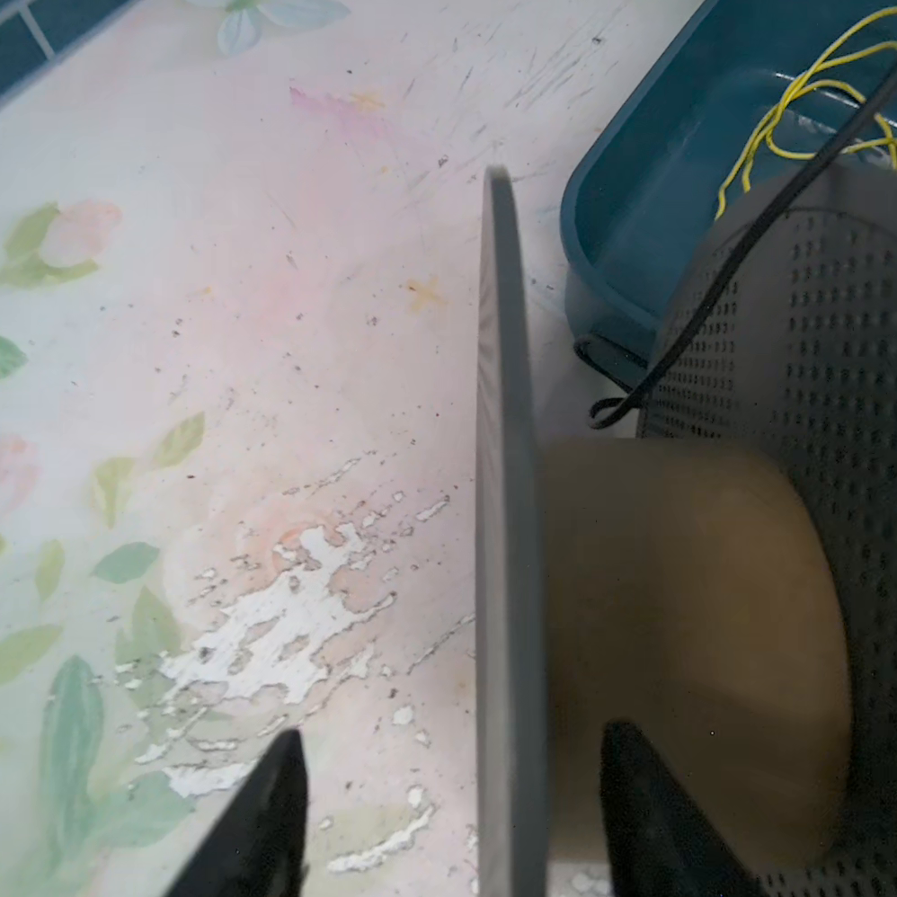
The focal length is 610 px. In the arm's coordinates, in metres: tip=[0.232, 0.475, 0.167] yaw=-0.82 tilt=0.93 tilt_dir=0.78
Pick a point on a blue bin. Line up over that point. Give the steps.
Blue bin: pixel (625, 219)
Where the gripper would land: (457, 745)
Offset right in the picture ≈ 0.091 m
Offset up in the picture ≈ 0.226 m
Picture right, in the arm's axes = (cos(yaw), sin(yaw)) = (cos(-0.82), sin(-0.82)) = (0.682, -0.731)
Picture up, in the arm's axes = (-sin(yaw), cos(yaw)) = (0.731, 0.682)
Move = offset right · picture right + offset up · picture up = 0.091 · (0.682, -0.731) + 0.226 · (0.731, 0.682) = (0.227, 0.088) m
Goal = tip + move = (0.232, 0.475) + (0.227, 0.088) = (0.459, 0.563) m
Length of the move = √(0.227² + 0.088²) = 0.243 m
Lined up already (within 0.02 m)? 0.243 ≥ 0.02, so no
